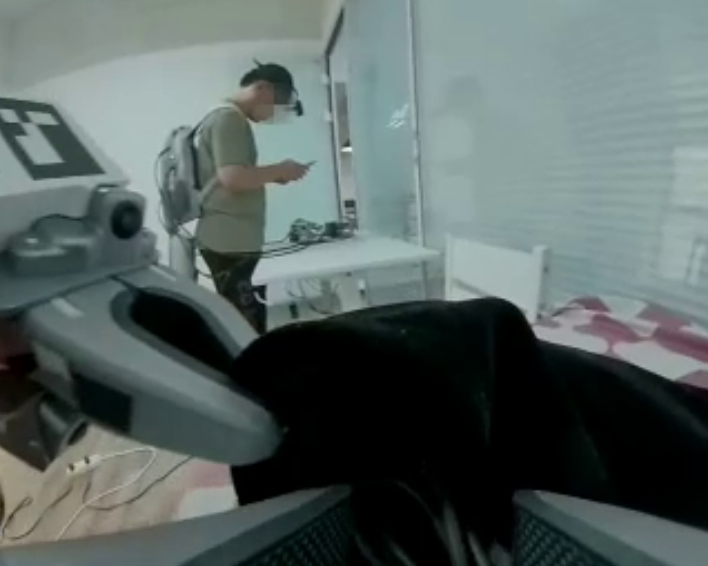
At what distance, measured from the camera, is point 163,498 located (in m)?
1.13

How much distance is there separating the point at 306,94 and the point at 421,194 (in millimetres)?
2335

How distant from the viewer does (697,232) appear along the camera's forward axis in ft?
1.03

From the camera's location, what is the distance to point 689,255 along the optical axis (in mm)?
330

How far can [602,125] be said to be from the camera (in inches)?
17.95

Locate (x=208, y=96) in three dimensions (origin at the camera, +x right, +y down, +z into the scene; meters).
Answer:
(-1.342, -1.649, 2.889)

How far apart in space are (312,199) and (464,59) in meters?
2.31

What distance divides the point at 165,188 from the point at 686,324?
5.586 feet

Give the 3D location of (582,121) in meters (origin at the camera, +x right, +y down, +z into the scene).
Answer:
(0.390, -0.309, 0.495)

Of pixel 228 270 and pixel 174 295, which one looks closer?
pixel 174 295

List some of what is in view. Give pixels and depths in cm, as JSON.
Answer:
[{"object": "person", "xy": [246, 192], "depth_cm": 136.4}]

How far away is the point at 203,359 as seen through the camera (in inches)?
6.26

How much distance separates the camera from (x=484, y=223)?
33.82 inches

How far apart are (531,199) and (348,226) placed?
106.5 cm

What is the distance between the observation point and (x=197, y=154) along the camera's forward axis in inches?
51.92

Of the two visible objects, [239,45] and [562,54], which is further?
[239,45]

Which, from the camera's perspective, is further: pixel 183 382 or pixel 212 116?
pixel 212 116

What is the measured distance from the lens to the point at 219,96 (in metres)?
2.90
